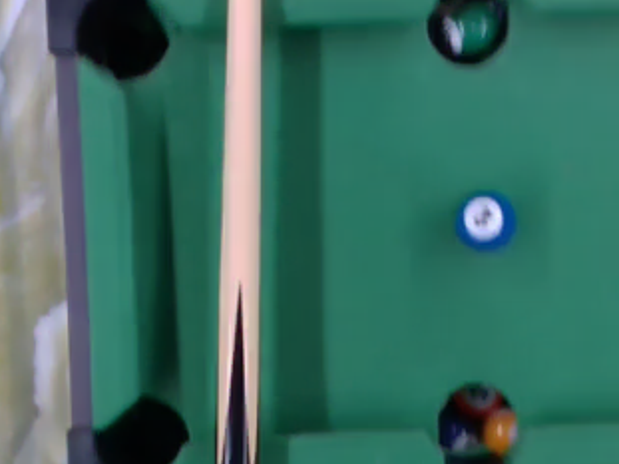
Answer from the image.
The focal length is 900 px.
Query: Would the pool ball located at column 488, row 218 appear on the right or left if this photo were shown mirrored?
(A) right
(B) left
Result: B
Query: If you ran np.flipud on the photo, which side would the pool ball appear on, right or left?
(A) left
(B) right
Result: B
